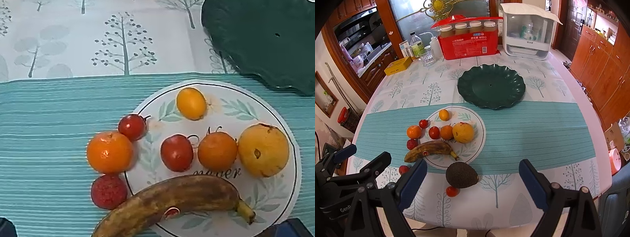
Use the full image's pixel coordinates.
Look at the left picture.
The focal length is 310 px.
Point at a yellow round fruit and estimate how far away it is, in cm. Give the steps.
Pixel: (263, 150)
Endpoints: (263, 124), (263, 177)
Size in the image = 177 - 124 = 53 px
True size: about 5.0 cm
Distance = focal length * true size / size in the image = 310 * 5.0 / 53 = 29.2 cm
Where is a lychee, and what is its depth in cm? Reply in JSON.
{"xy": [107, 191], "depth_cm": 27.8}
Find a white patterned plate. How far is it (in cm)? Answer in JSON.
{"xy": [288, 190], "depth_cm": 30.2}
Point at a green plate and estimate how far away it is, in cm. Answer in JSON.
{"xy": [278, 36], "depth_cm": 41.7}
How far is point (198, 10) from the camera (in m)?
0.452
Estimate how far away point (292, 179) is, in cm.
30.9
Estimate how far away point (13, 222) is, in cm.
28.8
